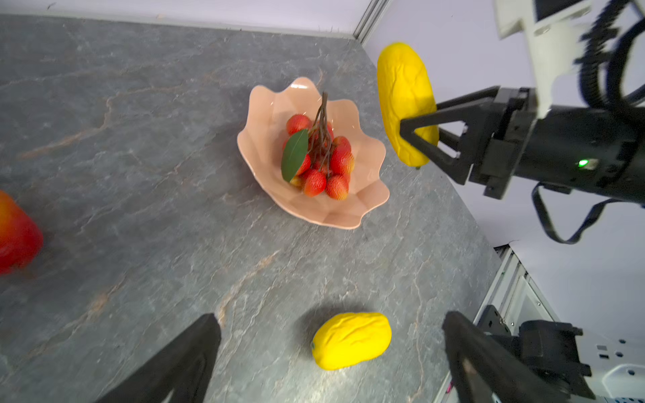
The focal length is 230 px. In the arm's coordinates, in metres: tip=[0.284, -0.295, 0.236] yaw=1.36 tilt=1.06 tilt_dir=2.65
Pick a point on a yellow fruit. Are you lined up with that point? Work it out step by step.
Yellow fruit: at (352, 338)
Spot straight below the gripper: (238, 336)
Offset right in the picture ≈ 0.122 m
Offset up in the picture ≈ -0.002 m
Picture right, in the arm's axes = (cos(yaw), sin(yaw)) = (cos(1.36), sin(1.36)) = (0.209, 0.978)
Picture up, in the arm's axes = (-sin(yaw), cos(yaw)) = (-0.978, 0.209)
Move = offset right × picture right + offset up × picture up = 0.122 × (0.209, 0.978) + (-0.002) × (-0.978, 0.209) = (0.027, 0.119) m
Goal = tip + move = (0.284, -0.295) + (0.027, 0.119) = (0.311, -0.176) m
Length of the move = √(0.027² + 0.119²) = 0.122 m
Lined up (within 0.02 m)? 0.122 ≥ 0.02, so no
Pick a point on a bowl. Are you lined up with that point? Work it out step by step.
Bowl: at (263, 136)
Spot straight below the gripper: (238, 336)
Offset right in the picture ≈ -0.016 m (measured in the arm's xy plane; from this camera angle, the point appears right of the landing spot)
Offset up in the picture ≈ 0.249 m
Picture right, in the arm's axes = (cos(yaw), sin(yaw)) = (cos(1.36), sin(1.36)) = (0.209, 0.978)
Picture up, in the arm's axes = (-sin(yaw), cos(yaw)) = (-0.978, 0.209)
Move = offset right × picture right + offset up × picture up = -0.016 × (0.209, 0.978) + 0.249 × (-0.978, 0.209) = (-0.247, 0.036) m
Goal = tip + move = (0.284, -0.295) + (-0.247, 0.036) = (0.037, -0.259) m
Length of the move = √((-0.247)² + 0.036²) = 0.250 m
Lined up (within 0.02 m)? 0.250 ≥ 0.02, so no
